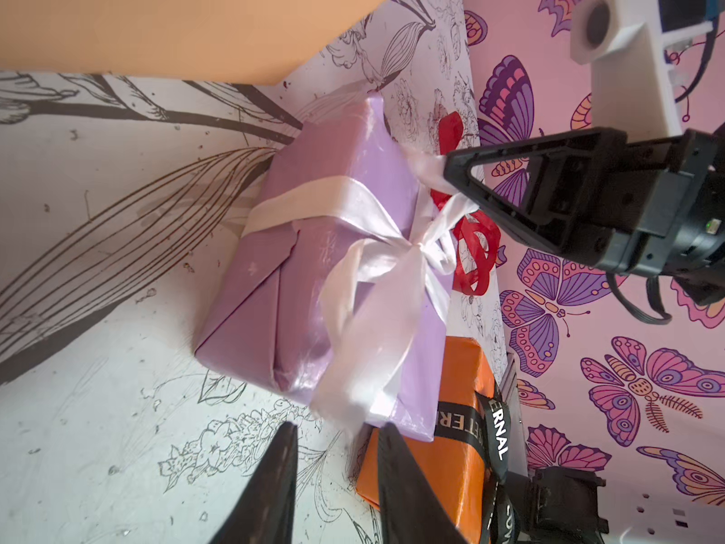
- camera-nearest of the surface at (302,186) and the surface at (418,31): the surface at (302,186)
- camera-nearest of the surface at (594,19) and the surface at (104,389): the surface at (104,389)
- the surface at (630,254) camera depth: 162 mm
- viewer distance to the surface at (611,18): 167 mm
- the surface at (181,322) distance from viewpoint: 147 mm
